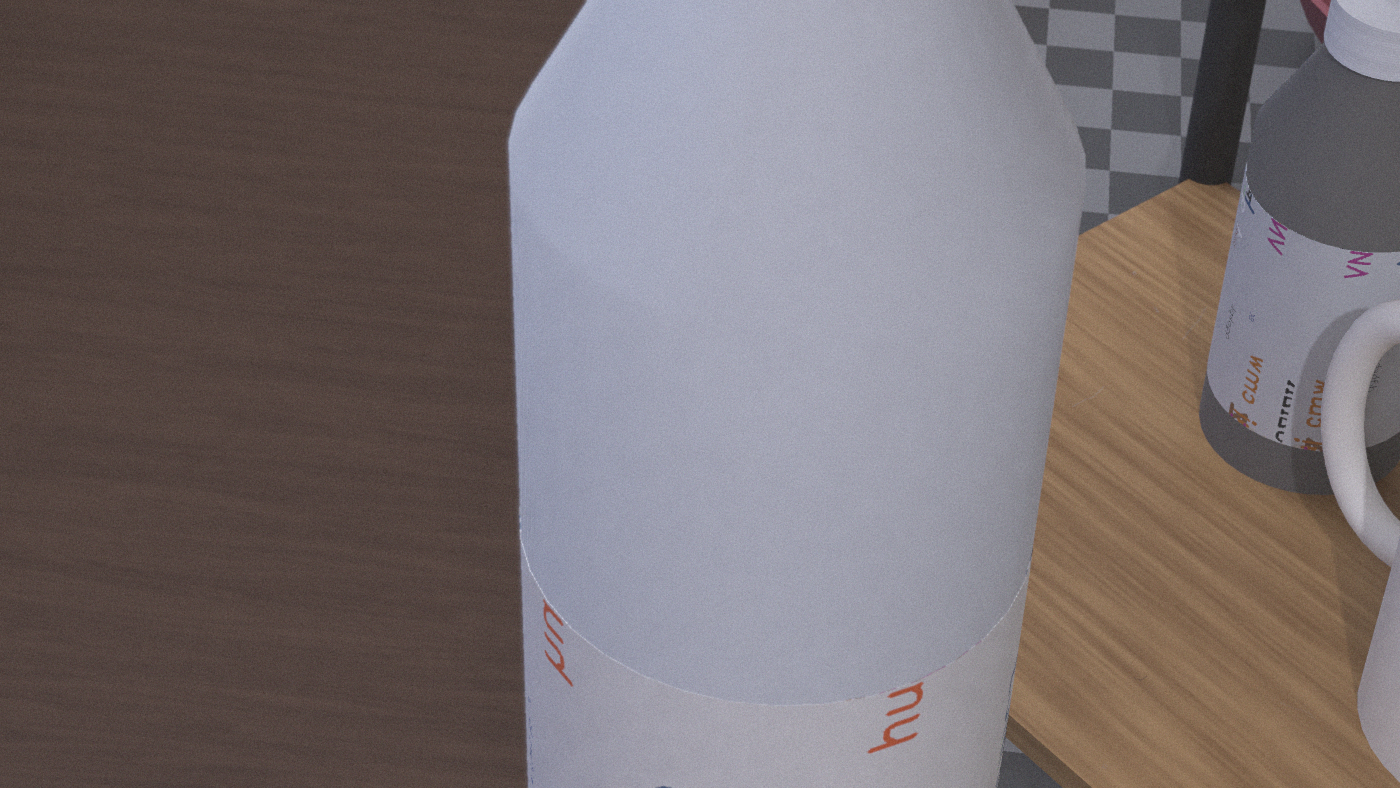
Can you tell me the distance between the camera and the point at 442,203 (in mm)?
2184

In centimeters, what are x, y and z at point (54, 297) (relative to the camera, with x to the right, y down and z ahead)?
(-50.0, -7.5, 208.4)

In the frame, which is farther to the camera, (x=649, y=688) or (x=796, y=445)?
(x=649, y=688)

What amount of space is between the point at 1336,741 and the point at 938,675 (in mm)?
216

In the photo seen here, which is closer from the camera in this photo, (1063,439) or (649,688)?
(649,688)

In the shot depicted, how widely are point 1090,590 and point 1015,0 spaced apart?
0.27 meters

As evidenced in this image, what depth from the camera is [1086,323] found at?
28.77 inches

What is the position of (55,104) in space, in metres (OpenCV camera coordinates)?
(-0.545, -0.245, 2.274)

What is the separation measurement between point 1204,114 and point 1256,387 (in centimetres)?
12.3

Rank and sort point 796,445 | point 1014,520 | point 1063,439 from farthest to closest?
1. point 1063,439
2. point 1014,520
3. point 796,445

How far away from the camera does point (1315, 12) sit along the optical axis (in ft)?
2.62

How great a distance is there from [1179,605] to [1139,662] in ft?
0.07

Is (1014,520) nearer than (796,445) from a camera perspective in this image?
No

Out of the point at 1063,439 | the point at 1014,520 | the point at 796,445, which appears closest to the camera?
the point at 796,445

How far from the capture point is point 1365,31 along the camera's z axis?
607mm

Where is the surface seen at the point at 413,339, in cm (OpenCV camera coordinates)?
(-21.9, -4.2, 205.6)

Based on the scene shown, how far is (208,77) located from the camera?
7.573 feet

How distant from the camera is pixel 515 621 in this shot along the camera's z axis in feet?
6.03

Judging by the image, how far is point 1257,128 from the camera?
25.27 inches

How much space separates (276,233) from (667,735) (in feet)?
5.75

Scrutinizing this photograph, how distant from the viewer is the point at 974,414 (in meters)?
0.40

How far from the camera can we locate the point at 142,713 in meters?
1.77

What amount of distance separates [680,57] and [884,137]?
0.100 ft
